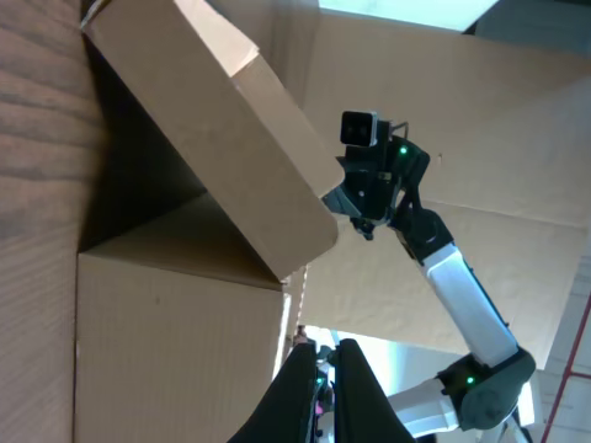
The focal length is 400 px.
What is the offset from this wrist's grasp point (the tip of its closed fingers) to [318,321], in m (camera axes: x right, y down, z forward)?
(0.061, 0.253, 1.045)

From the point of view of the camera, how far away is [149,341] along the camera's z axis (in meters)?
0.197

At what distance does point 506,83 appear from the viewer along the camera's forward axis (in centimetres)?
93.9

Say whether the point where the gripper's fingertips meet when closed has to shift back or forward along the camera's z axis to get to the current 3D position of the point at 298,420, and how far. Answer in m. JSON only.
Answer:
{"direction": "back", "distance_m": 0.034}

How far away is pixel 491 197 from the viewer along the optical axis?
1.001 m

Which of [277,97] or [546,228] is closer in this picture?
[277,97]

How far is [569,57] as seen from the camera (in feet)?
2.972

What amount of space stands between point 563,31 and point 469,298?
2.753m

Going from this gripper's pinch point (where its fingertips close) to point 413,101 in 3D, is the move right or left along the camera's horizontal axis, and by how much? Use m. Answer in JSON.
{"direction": "right", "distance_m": 0.289}

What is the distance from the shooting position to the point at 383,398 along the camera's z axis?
66mm

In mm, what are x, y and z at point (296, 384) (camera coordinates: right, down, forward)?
(0, 29, 71)

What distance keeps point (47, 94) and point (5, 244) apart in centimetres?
5.8

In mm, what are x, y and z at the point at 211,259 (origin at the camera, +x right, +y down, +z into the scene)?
(-43, 19, 209)

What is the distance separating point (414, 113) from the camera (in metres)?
0.985

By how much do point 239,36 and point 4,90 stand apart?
0.188 meters

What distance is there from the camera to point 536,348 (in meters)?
1.067

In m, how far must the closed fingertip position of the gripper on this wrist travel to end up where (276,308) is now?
0.089

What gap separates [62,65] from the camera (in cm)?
16.1

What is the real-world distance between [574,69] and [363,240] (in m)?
0.659

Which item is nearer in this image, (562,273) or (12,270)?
(12,270)

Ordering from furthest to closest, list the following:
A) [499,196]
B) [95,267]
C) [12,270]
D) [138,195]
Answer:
[499,196]
[138,195]
[95,267]
[12,270]

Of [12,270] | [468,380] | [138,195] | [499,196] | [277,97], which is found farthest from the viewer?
[499,196]

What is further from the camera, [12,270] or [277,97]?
[277,97]

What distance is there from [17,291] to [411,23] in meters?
1.010

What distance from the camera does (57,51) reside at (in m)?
0.158

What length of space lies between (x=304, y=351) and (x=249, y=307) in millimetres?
102

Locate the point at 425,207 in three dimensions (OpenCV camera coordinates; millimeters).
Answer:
(341, -37, 1028)
